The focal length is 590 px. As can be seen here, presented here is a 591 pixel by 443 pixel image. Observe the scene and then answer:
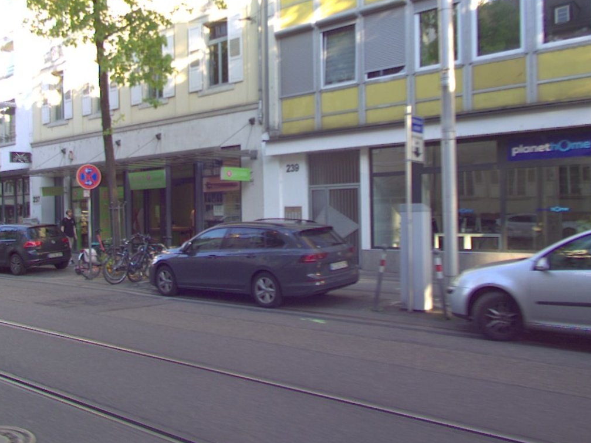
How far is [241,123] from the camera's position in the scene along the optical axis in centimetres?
1714

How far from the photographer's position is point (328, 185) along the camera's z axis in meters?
16.6

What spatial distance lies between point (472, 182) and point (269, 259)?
11132 millimetres

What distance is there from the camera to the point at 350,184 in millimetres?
15296

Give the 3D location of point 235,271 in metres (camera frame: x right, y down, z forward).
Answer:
(-1.09, 0.88, 10.50)

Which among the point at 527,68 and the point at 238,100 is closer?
the point at 527,68

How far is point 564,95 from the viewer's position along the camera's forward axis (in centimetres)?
1228

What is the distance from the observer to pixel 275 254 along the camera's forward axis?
32.8ft

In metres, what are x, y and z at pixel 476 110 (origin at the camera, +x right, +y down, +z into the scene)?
(3.89, -2.36, 13.21)

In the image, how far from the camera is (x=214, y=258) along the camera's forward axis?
10903 mm

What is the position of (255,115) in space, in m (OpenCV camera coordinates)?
(-1.20, -2.97, 16.85)

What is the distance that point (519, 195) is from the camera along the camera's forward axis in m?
18.7

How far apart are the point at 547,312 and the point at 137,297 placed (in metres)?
7.52

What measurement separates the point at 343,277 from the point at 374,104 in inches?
239

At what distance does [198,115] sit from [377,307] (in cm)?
1026

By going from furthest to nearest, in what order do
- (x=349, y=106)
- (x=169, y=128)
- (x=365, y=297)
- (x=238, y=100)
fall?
(x=169, y=128), (x=238, y=100), (x=349, y=106), (x=365, y=297)

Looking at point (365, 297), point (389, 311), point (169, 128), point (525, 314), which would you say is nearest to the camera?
point (525, 314)

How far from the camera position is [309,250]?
977 cm

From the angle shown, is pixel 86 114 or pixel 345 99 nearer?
pixel 345 99

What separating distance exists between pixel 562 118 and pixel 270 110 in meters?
7.34

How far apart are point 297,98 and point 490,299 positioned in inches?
385

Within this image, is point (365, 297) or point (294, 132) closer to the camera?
point (365, 297)

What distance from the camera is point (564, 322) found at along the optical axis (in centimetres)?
702
